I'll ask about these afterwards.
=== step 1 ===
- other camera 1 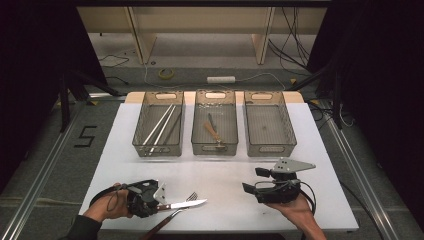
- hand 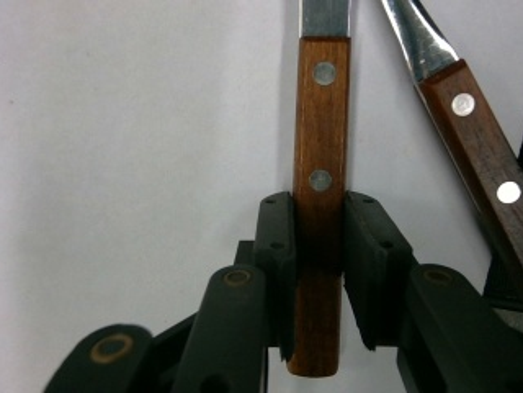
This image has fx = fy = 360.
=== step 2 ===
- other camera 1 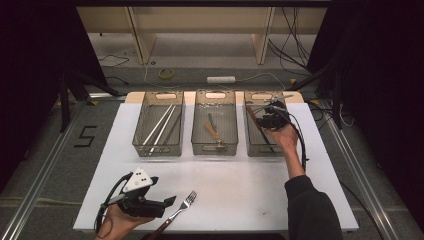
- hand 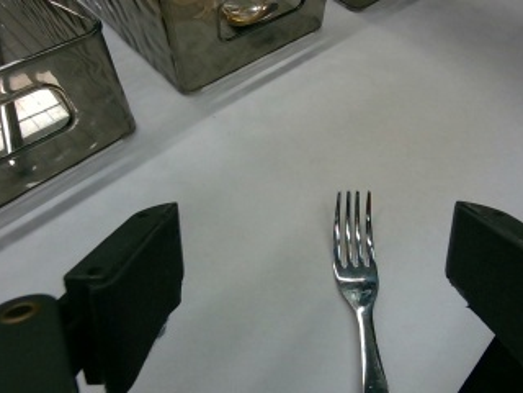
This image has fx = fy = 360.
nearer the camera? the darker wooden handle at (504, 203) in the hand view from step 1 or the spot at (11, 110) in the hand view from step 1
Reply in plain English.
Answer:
Going with the darker wooden handle at (504, 203) in the hand view from step 1.
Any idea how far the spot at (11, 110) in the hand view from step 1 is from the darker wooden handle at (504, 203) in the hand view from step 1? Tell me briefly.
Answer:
144 millimeters or so.
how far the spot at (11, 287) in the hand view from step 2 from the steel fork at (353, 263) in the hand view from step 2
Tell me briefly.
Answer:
About 180 millimeters apart.
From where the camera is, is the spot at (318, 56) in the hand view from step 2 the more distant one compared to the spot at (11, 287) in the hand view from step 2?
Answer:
Yes
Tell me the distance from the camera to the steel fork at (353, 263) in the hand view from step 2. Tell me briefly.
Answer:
Maybe 197 millimeters.
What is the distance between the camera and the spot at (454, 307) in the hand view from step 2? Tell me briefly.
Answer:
Approximately 184 millimeters.
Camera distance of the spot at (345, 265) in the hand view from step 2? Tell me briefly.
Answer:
196 millimeters from the camera.
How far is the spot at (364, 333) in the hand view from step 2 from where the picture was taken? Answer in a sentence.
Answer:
It's 175 millimeters away.
